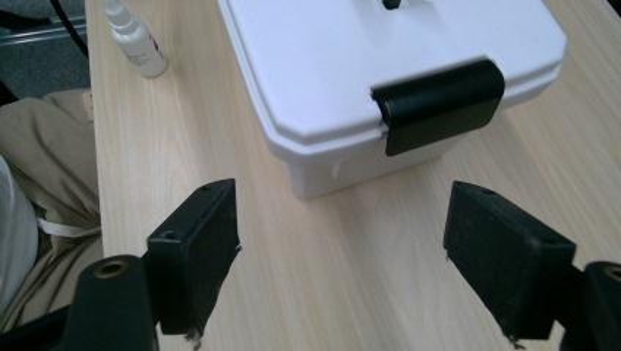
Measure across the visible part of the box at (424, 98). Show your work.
Physical size ≈ 15.8 cm
Edge pixels: (252, 98), (529, 98)
Apparent size = 529 - 252 = 277 px
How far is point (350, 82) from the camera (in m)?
0.159
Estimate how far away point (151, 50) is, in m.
0.298
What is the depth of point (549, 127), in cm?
32.5
